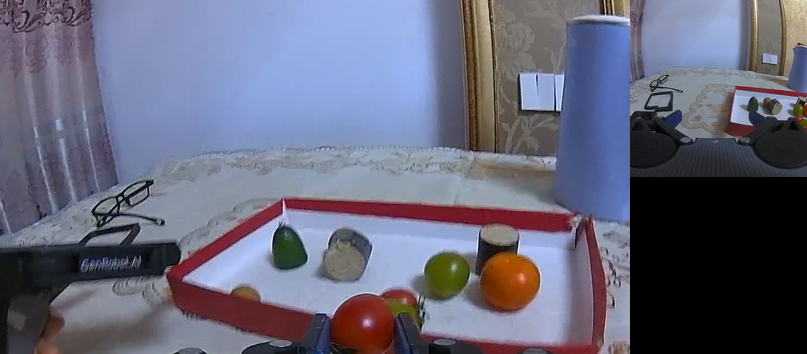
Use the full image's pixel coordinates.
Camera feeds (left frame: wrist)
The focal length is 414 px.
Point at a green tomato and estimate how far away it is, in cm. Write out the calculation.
Location: (446, 274)
Edge pixels: (447, 251), (447, 300)
Apparent size = 300 − 251 = 49 px
Physical size ≈ 3.6 cm
Depth = focal length × physical size ÷ apparent size = 414 × 3.6 ÷ 49 = 30.4 cm
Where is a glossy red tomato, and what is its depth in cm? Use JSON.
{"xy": [362, 327], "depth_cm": 13.2}
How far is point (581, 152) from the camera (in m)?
0.416
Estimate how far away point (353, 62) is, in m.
1.041
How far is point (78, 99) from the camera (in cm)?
115.4
